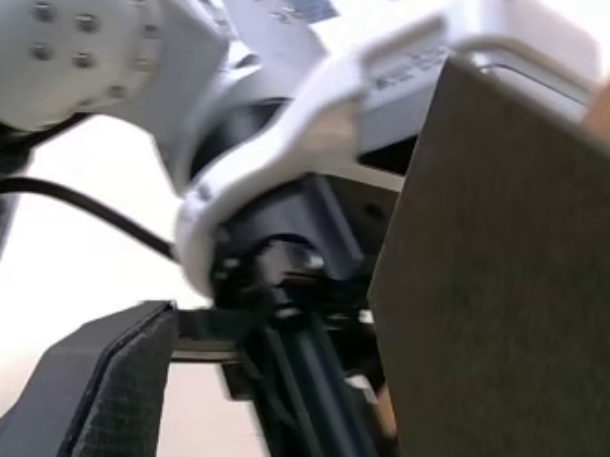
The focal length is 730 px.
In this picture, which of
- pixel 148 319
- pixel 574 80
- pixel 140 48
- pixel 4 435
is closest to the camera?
pixel 4 435

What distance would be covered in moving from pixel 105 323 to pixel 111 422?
0.70 inches

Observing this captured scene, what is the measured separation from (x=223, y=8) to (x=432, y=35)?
0.294 feet

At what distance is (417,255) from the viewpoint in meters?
0.107

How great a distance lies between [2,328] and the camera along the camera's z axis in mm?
445

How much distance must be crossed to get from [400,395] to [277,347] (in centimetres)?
4.8

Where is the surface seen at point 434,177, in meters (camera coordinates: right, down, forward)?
(0.018, -0.007, 0.101)

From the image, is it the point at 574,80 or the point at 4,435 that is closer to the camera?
the point at 4,435

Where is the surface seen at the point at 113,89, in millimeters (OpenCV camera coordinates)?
(-58, -42, 223)

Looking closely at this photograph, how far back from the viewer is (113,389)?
7.5cm

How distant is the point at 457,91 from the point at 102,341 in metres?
0.054

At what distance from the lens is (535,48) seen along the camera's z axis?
0.481 feet

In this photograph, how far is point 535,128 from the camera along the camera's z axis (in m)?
0.083

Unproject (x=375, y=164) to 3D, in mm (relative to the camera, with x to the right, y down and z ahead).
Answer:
(16, -15, 172)

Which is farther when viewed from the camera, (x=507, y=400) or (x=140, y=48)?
(x=140, y=48)

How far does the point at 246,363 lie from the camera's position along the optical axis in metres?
0.168

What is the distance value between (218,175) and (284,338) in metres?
0.047

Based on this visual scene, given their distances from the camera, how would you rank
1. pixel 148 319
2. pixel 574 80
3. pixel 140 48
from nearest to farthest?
1. pixel 148 319
2. pixel 574 80
3. pixel 140 48

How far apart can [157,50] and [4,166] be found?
7.4cm

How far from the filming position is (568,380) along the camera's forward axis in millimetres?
88

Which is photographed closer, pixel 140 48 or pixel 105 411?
pixel 105 411

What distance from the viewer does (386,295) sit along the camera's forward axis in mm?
114

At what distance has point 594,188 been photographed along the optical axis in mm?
78
